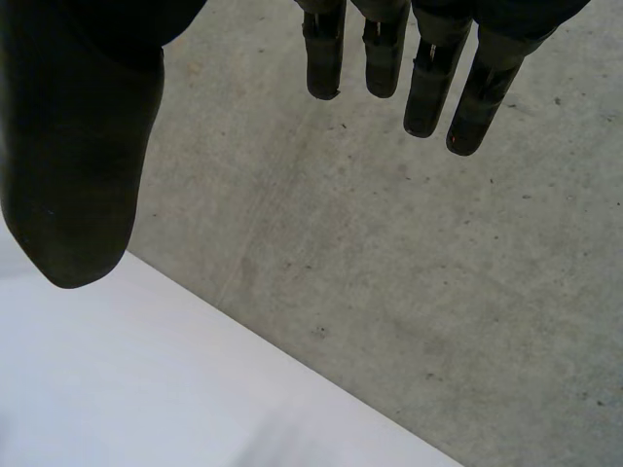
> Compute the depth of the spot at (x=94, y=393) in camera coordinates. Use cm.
44.3 centimetres
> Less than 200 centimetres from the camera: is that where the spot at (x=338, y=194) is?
yes
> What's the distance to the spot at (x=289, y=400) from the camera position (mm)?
599 millimetres
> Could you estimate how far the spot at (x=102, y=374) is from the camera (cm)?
47.8 centimetres
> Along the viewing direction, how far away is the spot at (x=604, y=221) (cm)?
57.2 centimetres
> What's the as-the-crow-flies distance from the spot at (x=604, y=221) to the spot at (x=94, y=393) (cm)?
73.6 centimetres
